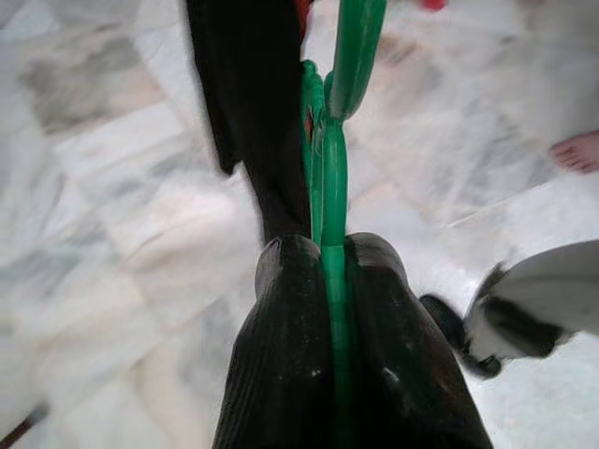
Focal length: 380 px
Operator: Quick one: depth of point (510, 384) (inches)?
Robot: 28.5 in
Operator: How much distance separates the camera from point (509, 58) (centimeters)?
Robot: 95.4 cm
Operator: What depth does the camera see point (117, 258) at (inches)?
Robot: 33.3 in
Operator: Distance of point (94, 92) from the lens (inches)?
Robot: 37.8 in
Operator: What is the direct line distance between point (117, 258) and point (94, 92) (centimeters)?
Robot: 44.4 cm
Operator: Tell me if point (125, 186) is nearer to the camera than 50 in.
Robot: Yes
